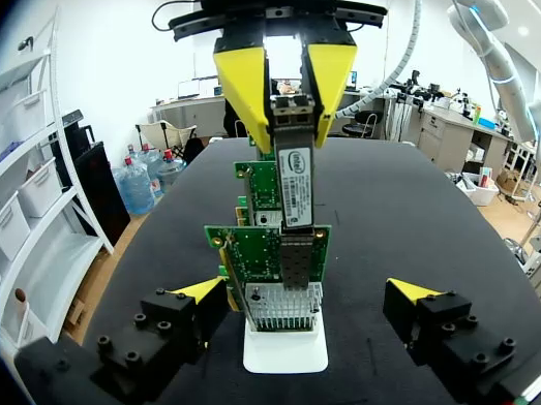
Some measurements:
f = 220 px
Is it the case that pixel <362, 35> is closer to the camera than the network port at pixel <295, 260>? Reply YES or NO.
NO.
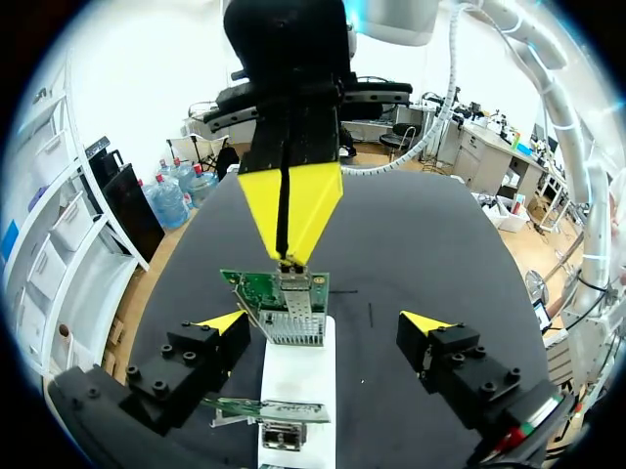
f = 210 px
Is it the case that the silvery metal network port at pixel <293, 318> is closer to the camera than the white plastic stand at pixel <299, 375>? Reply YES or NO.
YES.
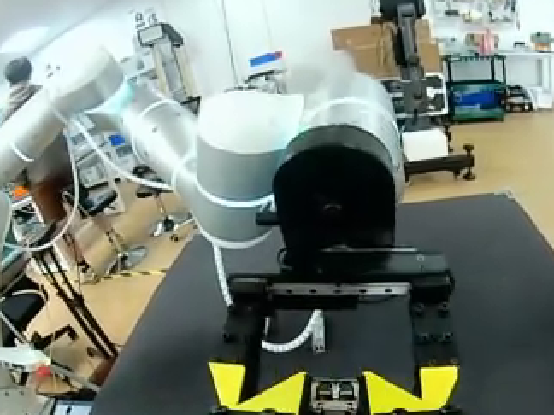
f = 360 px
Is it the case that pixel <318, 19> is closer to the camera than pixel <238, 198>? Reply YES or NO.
NO.
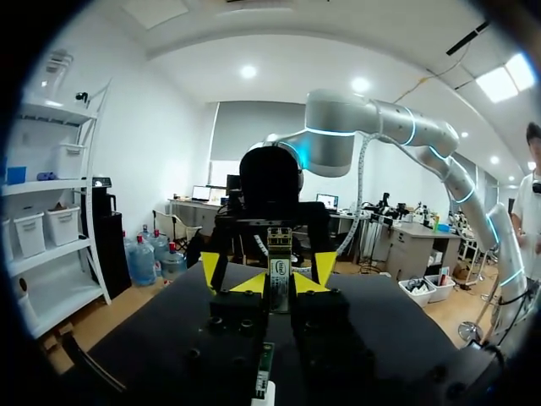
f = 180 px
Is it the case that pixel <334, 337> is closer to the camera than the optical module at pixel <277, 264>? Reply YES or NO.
YES.
